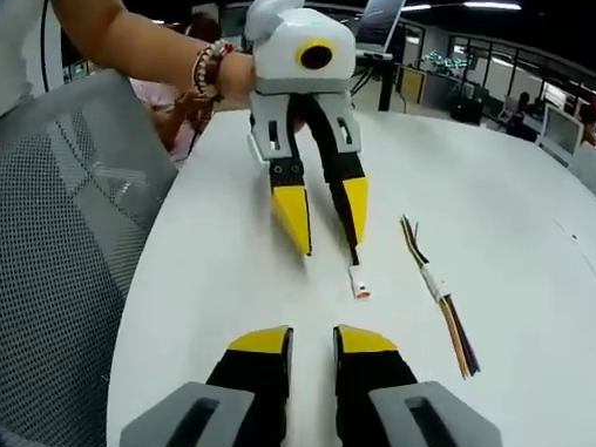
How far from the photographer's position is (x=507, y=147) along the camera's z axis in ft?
1.640

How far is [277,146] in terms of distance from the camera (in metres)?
0.175

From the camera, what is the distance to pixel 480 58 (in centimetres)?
336.3

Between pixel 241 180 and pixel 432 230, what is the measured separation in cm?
21.8

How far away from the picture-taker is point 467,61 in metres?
3.312

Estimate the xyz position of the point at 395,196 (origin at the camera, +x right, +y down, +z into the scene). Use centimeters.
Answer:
(11.2, -3.1, 26.7)

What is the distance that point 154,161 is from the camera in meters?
0.268

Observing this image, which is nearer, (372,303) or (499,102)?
(372,303)

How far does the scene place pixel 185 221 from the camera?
0.226 meters

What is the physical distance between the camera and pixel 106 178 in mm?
187

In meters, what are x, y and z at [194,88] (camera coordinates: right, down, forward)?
(-0.114, -0.146, 0.223)

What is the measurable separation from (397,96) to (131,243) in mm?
5174

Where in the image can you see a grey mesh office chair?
(34, 263)

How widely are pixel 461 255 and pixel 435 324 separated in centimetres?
8.6

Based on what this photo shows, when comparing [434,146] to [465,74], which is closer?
[434,146]

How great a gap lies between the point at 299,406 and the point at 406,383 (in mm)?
74

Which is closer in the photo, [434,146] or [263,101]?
[263,101]

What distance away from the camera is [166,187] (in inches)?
11.03
